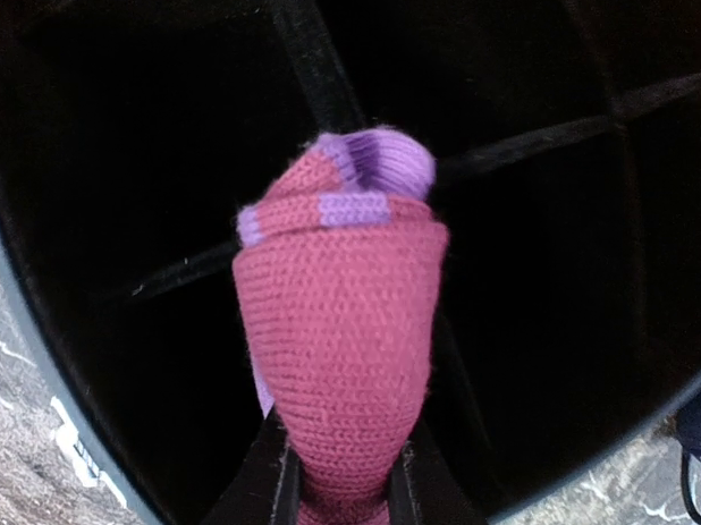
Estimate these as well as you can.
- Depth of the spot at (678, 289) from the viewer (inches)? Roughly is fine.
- 4 in.
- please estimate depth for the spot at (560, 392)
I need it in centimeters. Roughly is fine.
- 11 cm.
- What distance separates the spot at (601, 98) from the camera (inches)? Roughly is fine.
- 4 in.
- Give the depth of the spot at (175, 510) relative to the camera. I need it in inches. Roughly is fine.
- 3 in.
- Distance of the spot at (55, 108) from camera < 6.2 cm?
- No.
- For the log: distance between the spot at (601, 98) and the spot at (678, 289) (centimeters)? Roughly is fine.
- 8 cm.
